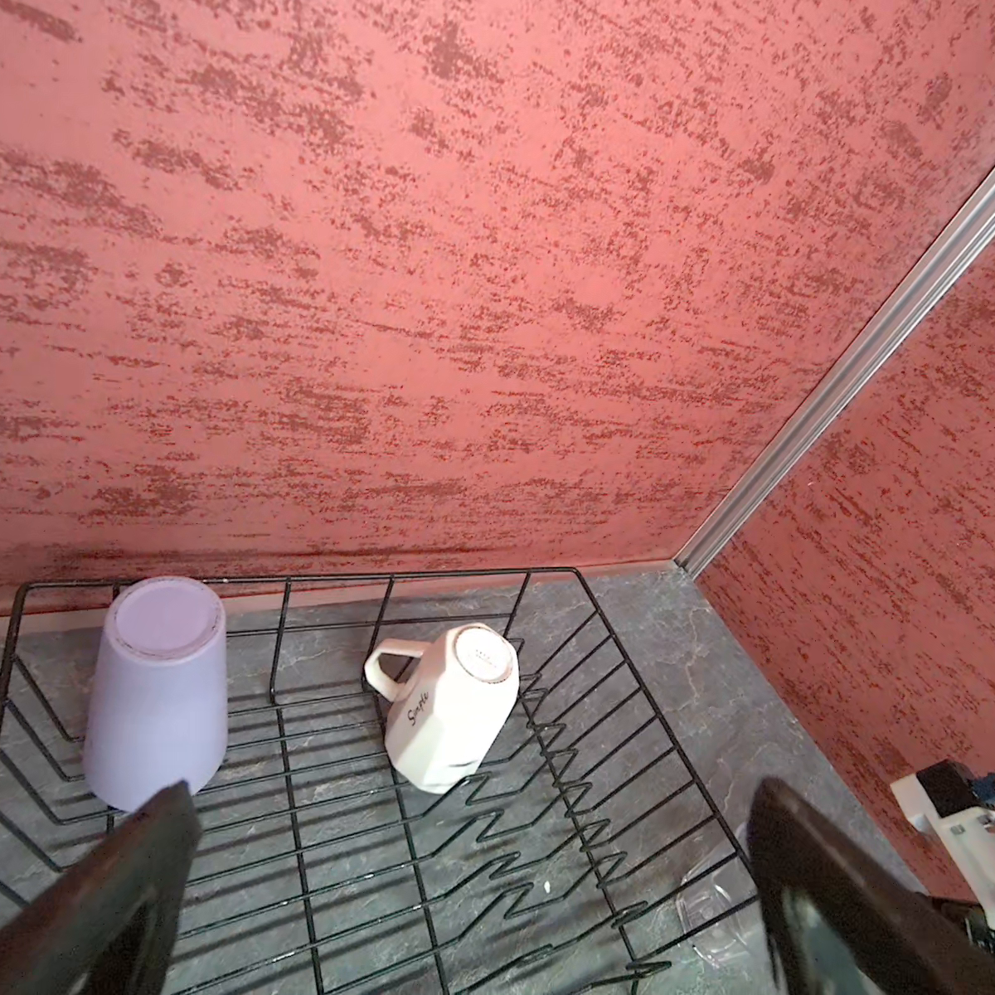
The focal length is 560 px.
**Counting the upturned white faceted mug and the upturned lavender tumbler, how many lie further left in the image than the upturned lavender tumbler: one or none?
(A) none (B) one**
A

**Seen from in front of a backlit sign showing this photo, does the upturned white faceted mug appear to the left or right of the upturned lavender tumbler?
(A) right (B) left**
A

